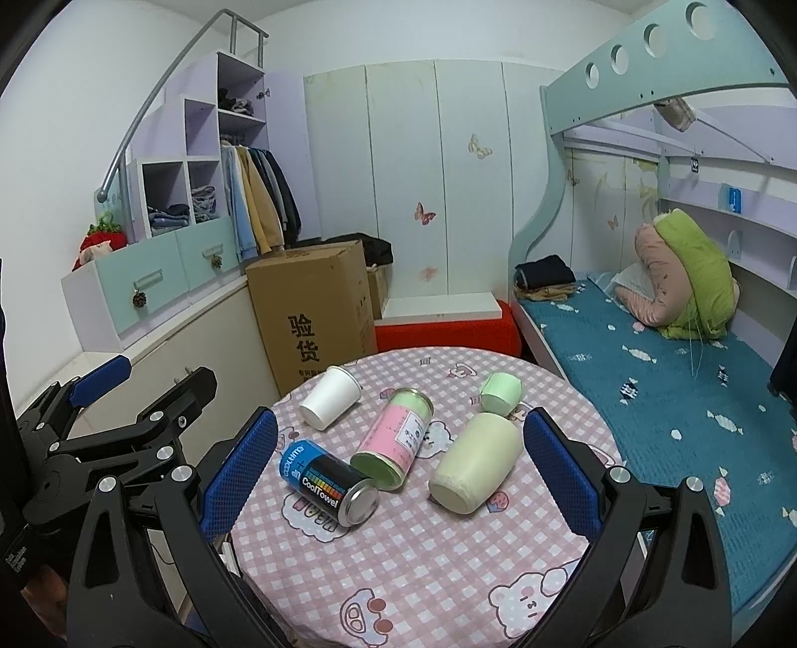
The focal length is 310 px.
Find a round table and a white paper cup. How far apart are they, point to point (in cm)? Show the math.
Round table: at (424, 572), depth: about 23.2 cm
White paper cup: at (329, 398), depth: about 44.9 cm
Difference across the image: about 18.9 cm
Depth difference = 44.9 - 23.2 = 21.7 cm
Total distance = sqrt(difference across the image^2 + depth difference^2) = sqrt(18.9^2 + 21.7^2) = 28.8 cm
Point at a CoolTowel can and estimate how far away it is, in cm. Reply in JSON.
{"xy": [329, 481], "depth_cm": 28.6}
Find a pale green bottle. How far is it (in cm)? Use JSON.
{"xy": [474, 464], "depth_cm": 28.4}
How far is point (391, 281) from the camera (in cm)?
184.4
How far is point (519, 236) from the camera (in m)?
1.637
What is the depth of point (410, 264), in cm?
179.5
